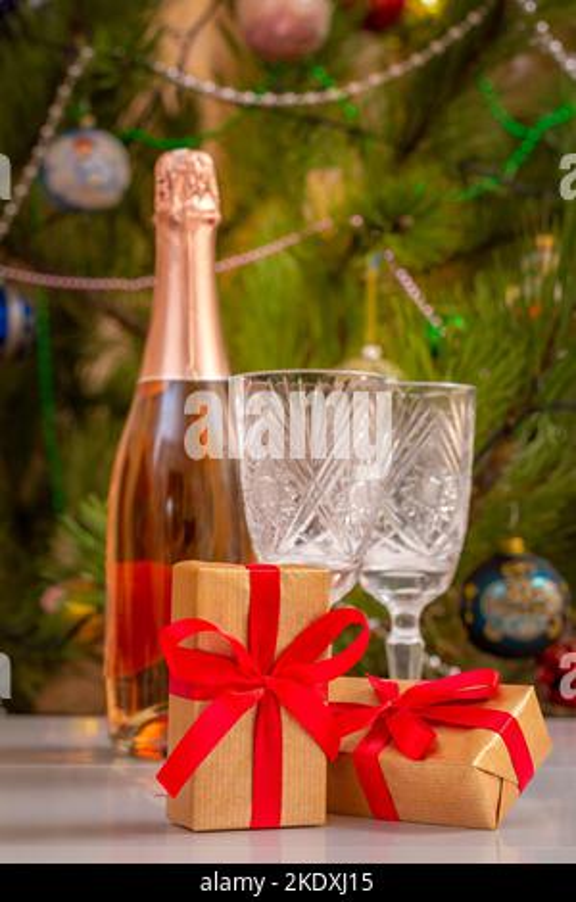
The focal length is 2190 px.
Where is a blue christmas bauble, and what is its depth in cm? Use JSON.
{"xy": [515, 603], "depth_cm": 133.2}
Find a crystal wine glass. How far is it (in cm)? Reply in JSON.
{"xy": [419, 513], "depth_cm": 109.8}
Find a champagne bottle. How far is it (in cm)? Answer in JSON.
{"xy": [158, 455], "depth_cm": 117.9}
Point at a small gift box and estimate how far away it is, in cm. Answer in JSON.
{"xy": [252, 695], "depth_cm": 94.2}
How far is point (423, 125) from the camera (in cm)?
164.5
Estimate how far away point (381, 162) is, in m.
1.639
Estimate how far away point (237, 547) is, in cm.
118.1
